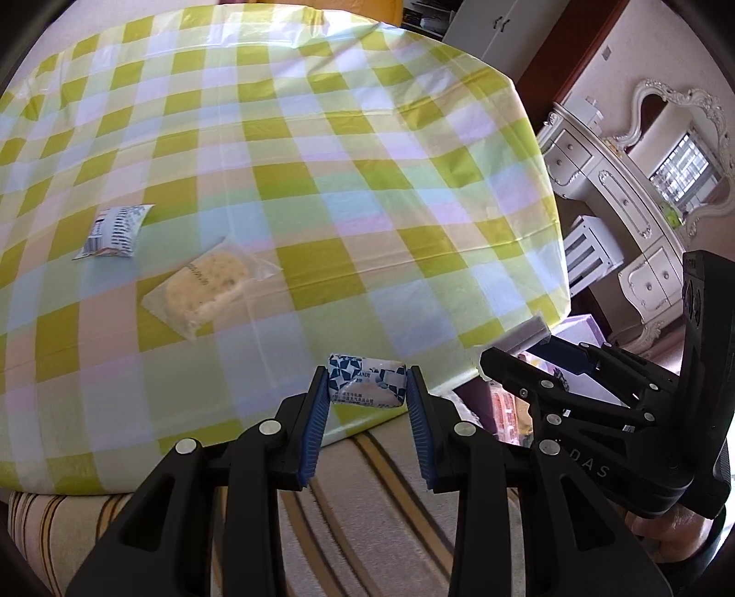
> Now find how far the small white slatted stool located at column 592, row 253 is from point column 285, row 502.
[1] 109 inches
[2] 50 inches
[2]
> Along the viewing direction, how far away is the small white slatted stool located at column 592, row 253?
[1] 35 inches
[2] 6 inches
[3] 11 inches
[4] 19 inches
[1]
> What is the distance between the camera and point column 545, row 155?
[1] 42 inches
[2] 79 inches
[1]
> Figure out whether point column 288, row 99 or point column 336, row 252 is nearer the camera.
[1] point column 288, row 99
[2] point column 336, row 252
[2]
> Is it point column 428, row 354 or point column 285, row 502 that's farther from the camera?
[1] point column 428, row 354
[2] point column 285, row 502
[1]
